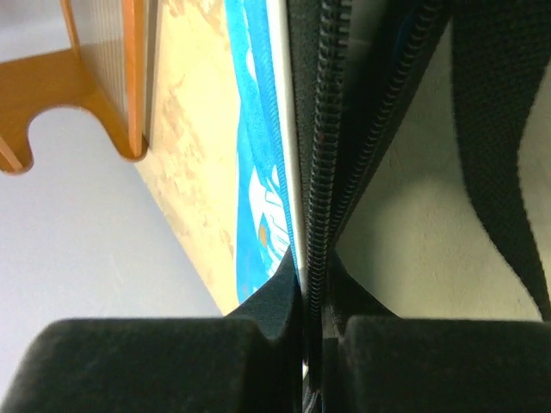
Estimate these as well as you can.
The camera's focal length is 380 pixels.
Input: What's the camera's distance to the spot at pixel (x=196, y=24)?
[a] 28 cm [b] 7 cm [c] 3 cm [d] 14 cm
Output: a
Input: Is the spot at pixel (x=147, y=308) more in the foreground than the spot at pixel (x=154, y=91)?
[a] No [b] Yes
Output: a
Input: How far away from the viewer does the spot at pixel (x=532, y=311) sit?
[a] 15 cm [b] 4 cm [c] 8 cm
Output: a
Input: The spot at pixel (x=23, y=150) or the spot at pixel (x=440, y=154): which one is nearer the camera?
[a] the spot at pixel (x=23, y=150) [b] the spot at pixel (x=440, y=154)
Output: b
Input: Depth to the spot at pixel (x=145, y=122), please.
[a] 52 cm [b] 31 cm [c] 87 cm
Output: a
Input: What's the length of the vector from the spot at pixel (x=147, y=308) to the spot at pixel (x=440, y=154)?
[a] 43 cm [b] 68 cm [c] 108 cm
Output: b
